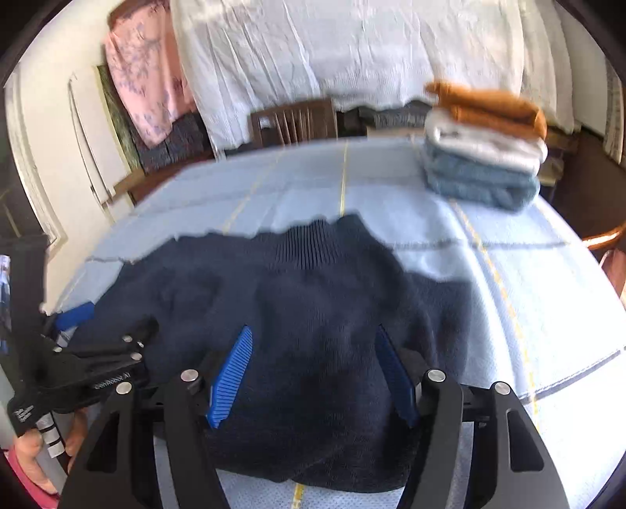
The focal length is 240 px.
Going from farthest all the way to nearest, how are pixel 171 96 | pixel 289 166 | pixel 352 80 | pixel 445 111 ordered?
pixel 171 96, pixel 352 80, pixel 289 166, pixel 445 111

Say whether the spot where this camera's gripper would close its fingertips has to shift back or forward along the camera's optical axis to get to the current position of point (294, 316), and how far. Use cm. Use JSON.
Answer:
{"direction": "forward", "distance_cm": 3.7}

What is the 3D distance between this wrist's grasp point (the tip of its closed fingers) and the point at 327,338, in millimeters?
24

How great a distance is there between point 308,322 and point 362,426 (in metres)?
0.08

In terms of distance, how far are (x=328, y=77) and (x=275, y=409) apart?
3.376 ft

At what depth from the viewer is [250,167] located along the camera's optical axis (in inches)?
19.78

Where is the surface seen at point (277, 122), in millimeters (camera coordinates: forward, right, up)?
(902, -158, 625)

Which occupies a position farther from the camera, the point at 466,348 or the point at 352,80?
the point at 352,80

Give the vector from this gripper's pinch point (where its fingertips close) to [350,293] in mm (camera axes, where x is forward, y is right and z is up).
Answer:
(51, 26, 16)

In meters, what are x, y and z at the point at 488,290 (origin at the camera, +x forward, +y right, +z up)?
(0.171, 0.152, -0.021)

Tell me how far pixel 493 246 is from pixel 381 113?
2.852 ft

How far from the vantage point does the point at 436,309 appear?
0.15 meters

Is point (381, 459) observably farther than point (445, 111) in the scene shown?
No

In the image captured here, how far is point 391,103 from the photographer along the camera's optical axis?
30.52 inches

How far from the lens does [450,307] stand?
0.497ft

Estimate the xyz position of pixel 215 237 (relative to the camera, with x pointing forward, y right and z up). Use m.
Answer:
(0.262, -0.114, 0.034)

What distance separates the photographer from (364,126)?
0.94m

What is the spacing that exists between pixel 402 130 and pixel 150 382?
111.3 cm

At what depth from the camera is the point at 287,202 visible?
33.6 cm

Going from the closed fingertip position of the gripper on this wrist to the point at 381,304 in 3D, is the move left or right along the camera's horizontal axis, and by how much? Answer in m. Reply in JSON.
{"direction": "right", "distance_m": 0.046}

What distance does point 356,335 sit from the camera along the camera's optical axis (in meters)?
0.15

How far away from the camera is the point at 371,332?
148 mm

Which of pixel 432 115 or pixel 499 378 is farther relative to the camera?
pixel 432 115

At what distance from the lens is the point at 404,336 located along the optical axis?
0.452 ft

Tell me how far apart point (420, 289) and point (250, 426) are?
5.87 inches

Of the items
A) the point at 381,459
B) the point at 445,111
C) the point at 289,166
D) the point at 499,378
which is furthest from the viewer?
the point at 289,166

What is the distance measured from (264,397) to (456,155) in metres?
0.34
